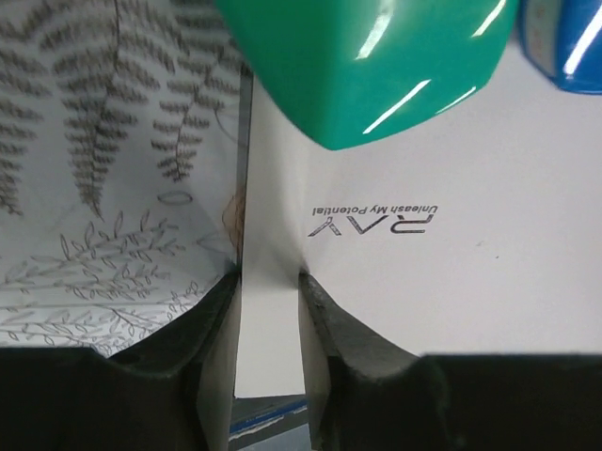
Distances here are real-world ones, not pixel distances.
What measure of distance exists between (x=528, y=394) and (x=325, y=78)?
2.57 inches

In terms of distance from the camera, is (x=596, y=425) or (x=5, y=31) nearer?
(x=596, y=425)

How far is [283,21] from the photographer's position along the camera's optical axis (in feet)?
0.244

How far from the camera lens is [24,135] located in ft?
0.260

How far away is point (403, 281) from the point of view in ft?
0.570

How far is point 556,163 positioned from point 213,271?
4.95 inches

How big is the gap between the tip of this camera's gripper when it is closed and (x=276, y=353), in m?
0.061

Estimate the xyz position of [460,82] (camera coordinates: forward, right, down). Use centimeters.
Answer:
(8.9, 3.4, -3.1)

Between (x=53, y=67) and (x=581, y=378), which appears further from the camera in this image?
(x=53, y=67)

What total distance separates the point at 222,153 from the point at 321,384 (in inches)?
2.39

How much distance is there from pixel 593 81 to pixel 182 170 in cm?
10.0

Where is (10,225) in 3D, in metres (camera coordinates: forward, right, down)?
(0.093, -0.071, 0.000)

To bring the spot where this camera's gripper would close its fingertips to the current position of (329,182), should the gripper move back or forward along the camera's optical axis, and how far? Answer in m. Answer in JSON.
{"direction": "back", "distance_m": 0.024}

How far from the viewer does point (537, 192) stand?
0.156 meters

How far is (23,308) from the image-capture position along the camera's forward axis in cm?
11.5

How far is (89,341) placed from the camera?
0.461 feet

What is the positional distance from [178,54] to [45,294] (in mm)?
83

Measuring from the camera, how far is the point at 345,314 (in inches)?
4.00

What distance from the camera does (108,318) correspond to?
135mm

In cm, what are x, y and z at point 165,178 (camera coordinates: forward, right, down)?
(10.2, -3.5, -1.2)

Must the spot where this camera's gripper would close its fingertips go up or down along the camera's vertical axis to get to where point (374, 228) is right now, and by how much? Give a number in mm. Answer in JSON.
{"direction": "up", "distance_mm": 19}

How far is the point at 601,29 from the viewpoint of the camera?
8.9 centimetres

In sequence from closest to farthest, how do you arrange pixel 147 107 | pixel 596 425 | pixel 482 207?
pixel 596 425 → pixel 147 107 → pixel 482 207

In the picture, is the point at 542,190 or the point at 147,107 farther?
the point at 542,190

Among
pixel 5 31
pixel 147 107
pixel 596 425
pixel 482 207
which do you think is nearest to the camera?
pixel 596 425

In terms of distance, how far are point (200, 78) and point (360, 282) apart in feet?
0.356

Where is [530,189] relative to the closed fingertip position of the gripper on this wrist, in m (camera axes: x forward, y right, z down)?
(0.005, 0.096, -0.034)
